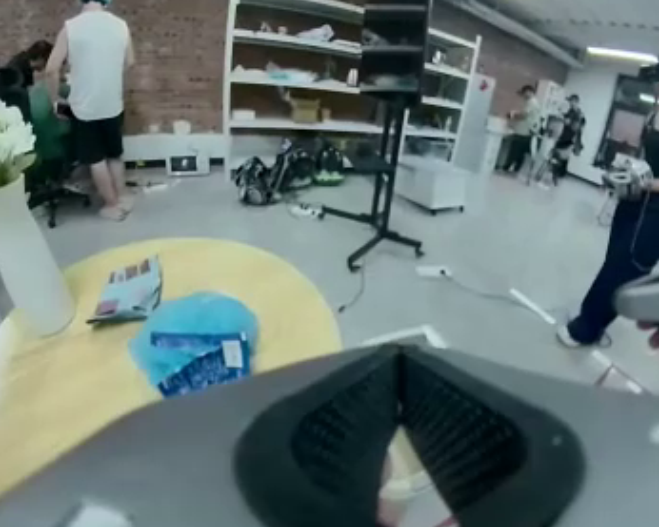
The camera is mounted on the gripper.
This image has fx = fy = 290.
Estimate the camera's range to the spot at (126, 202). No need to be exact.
226 centimetres, roughly.
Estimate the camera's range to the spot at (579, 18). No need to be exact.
221 centimetres, roughly.
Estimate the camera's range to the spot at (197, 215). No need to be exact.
221 centimetres, roughly.
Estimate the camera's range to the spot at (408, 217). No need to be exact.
245 centimetres, roughly.
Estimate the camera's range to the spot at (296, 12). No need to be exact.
243 centimetres, roughly.
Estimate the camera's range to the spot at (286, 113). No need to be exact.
303 centimetres, roughly.
